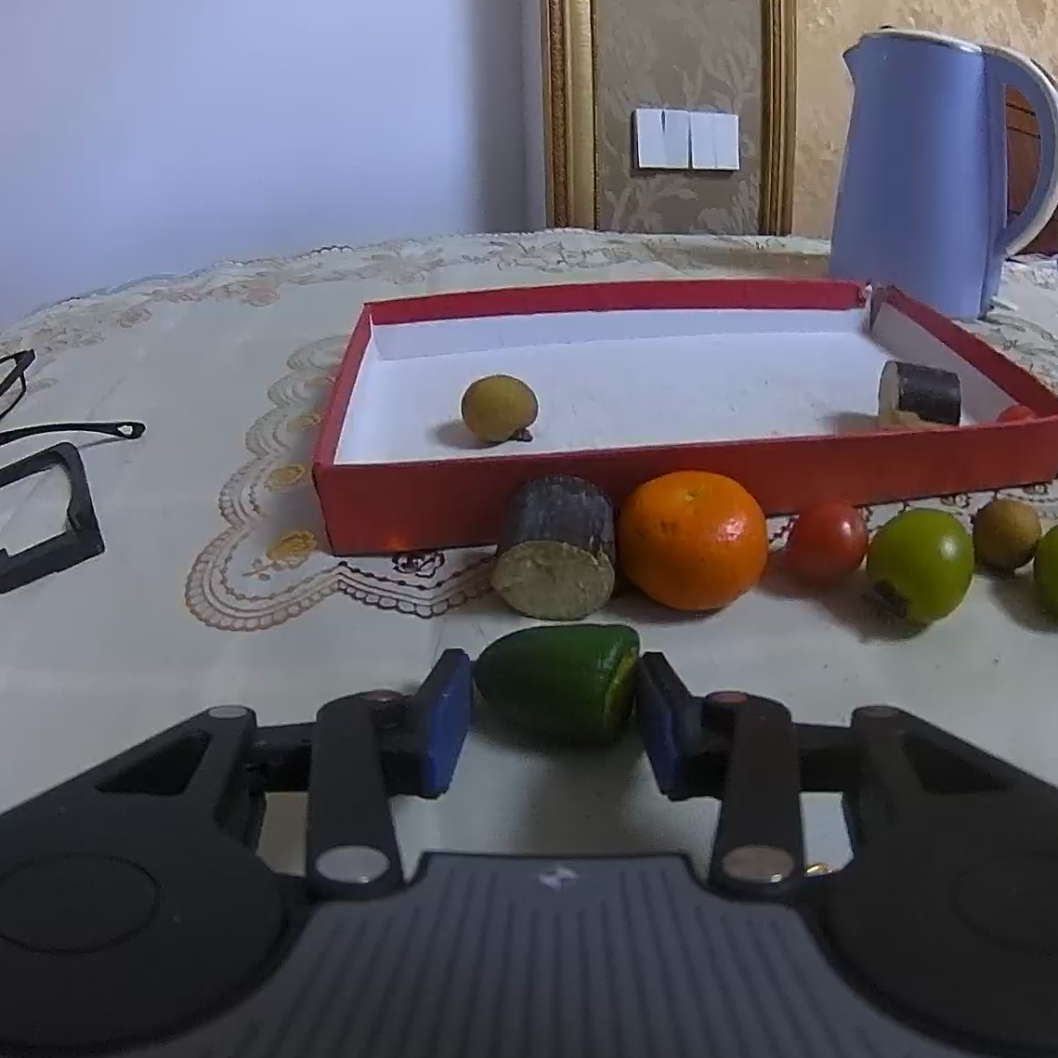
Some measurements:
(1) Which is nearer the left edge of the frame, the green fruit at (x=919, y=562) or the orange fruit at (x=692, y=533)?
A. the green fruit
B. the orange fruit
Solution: B
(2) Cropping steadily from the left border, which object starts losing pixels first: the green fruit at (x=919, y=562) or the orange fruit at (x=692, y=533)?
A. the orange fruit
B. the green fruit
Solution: A
